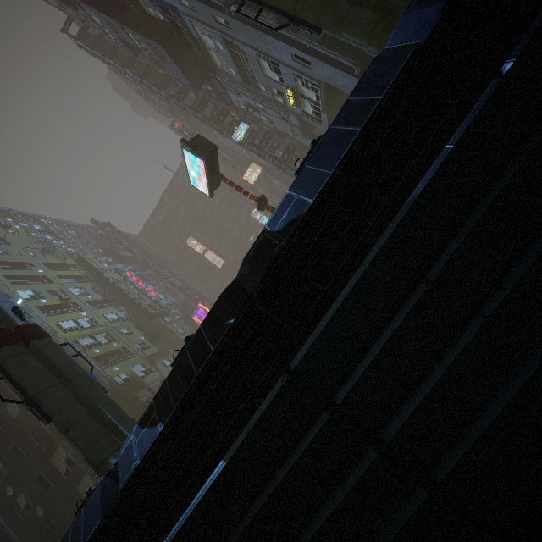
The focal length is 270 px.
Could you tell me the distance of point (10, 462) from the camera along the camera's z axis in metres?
19.4

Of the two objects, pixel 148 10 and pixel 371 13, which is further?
pixel 148 10

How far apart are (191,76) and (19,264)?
31.8 m

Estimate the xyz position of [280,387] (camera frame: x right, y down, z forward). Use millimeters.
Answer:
(176, 2105, 4898)

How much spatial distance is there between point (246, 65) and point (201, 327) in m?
23.8

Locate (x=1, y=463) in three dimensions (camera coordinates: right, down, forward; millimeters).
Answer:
(-19611, 14008, 19703)

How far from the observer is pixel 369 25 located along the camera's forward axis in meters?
8.84

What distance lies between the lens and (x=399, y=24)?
5.57m

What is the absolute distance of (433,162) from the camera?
15.6 ft

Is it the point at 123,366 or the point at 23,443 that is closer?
the point at 23,443

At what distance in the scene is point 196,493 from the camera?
572cm

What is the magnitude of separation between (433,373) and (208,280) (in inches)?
2676

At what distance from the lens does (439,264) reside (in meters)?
4.37

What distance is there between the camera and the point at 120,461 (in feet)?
22.0

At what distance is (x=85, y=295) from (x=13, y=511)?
23077 millimetres

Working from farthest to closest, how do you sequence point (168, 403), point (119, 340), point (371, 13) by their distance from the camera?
point (119, 340) → point (371, 13) → point (168, 403)

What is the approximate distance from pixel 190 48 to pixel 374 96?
26234 mm

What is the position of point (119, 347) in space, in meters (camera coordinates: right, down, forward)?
(-17.68, 8.96, 31.69)

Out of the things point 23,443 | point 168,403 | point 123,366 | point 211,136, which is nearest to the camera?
point 168,403

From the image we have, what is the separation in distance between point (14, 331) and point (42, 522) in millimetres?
16622

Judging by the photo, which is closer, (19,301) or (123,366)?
(19,301)

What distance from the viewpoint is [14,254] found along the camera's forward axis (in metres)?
35.5

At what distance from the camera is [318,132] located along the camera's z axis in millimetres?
25156
